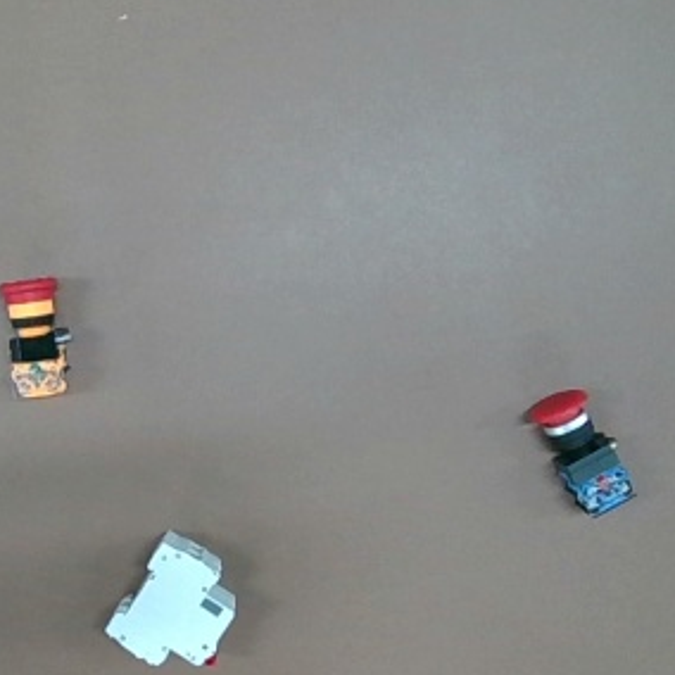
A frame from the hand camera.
### If I'm looking through this camera, how far away is the white circuit breaker, in m? Number only.
0.603

### Teleop here, how wide is the white circuit breaker so I can set the jaws, in m? Number only.
0.064

